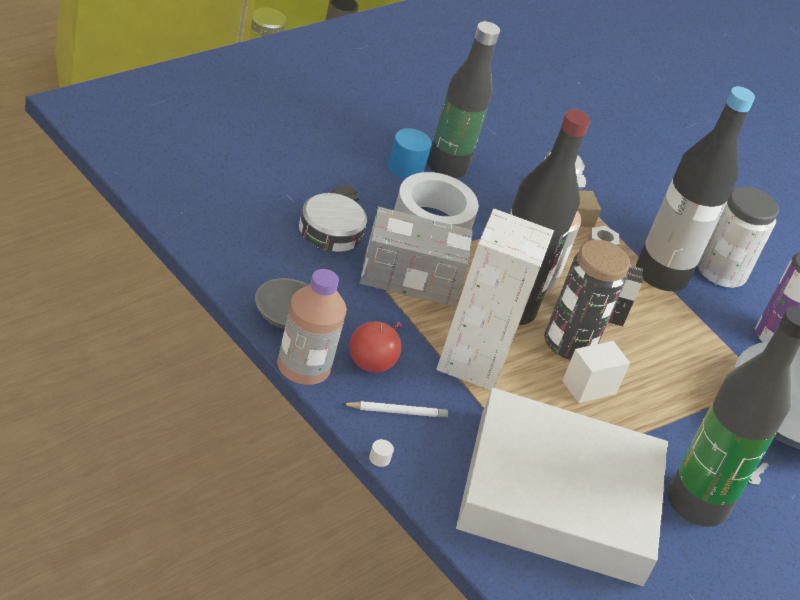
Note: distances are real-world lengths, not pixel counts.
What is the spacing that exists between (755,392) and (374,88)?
0.865m

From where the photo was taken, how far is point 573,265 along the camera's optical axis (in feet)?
5.851

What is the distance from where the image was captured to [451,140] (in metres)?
2.043

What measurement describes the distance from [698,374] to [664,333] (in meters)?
0.077

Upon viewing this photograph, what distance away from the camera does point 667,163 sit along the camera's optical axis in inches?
87.84

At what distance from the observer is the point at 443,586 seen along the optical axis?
2735 millimetres

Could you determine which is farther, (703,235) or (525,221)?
(703,235)

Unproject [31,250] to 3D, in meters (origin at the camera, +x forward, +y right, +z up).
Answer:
(3.151, -0.785, 0.105)

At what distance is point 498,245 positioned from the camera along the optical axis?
1659 mm

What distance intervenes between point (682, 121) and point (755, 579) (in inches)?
35.28

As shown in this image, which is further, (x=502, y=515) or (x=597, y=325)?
(x=597, y=325)

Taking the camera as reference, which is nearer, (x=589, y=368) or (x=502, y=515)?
(x=502, y=515)

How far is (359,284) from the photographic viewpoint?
1.877 meters

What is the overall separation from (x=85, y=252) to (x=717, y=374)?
5.557 ft

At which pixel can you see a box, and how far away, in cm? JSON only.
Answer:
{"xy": [493, 298], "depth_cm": 169.6}

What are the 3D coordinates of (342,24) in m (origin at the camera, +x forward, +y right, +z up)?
(2.318, -0.090, 0.432)

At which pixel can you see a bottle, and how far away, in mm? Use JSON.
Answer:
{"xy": [465, 107], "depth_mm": 2004}

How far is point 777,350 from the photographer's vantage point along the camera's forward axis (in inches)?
60.93

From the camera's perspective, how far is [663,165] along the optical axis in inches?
87.59
